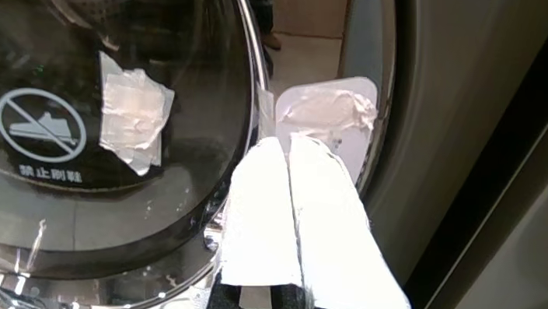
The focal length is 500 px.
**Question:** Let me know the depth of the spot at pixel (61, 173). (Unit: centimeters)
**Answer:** Roughly 32.7cm.

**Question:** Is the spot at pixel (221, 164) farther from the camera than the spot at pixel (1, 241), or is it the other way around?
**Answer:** The spot at pixel (1, 241) is the farther one.

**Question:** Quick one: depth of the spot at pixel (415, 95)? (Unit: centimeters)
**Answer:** Around 28.2cm.

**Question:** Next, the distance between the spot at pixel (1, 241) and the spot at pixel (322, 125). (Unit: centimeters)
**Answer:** It's about 27.7cm.

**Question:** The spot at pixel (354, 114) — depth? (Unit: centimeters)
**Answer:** 28.1cm.

